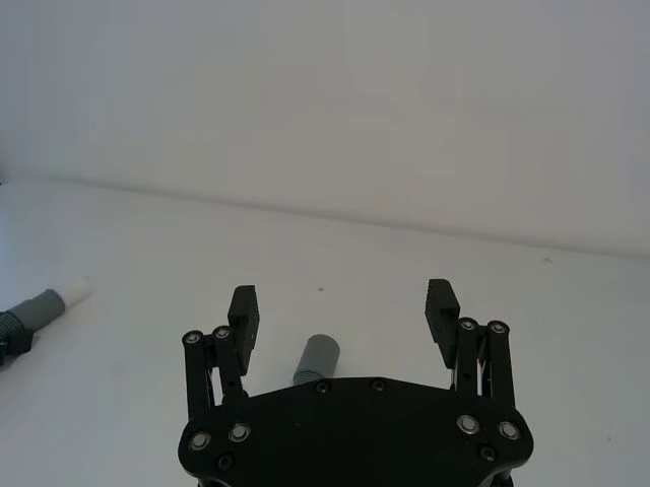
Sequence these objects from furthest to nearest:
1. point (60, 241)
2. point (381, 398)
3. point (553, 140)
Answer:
point (60, 241), point (553, 140), point (381, 398)

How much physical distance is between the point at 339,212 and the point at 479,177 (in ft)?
0.57

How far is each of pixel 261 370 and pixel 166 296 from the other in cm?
14.2

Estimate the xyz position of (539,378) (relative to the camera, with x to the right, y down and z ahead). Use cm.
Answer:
(14.7, 9.5, 27.3)

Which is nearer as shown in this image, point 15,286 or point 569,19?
point 569,19

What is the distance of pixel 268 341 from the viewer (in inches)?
12.22

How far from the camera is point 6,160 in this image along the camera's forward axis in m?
0.69

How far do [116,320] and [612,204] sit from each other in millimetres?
478

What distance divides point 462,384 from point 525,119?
1.095 ft

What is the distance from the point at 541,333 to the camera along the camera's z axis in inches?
12.18

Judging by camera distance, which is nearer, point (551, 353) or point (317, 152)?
point (551, 353)

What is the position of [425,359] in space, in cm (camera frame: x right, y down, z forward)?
(7.2, 8.6, 29.3)

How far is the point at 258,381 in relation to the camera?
27.5cm

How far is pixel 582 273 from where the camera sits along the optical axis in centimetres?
37.9

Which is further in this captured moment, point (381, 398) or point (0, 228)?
point (0, 228)

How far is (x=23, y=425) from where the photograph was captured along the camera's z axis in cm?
25.3

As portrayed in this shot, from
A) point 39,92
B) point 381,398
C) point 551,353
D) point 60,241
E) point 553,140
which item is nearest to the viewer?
point 381,398

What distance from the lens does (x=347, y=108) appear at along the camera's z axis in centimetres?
43.8

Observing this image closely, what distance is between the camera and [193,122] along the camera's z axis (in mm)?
531

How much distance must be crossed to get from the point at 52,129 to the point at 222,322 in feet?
1.68

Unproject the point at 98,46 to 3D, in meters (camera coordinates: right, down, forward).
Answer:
(-0.297, -0.256, 0.514)

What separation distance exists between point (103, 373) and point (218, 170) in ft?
1.09

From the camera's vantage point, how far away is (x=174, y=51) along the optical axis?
1.583 ft
